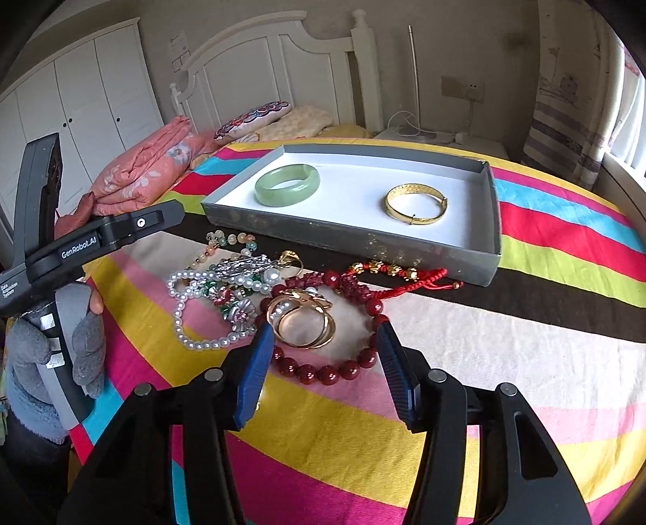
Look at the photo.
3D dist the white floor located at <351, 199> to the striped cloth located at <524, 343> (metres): 0.208
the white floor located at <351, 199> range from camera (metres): 0.254
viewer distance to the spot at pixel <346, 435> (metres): 0.107
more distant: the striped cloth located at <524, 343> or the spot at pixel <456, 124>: spot at pixel <456, 124>
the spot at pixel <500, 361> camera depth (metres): 0.115
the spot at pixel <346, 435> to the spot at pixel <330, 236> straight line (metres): 0.138
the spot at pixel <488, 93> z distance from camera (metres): 0.622
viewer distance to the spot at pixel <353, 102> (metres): 0.923
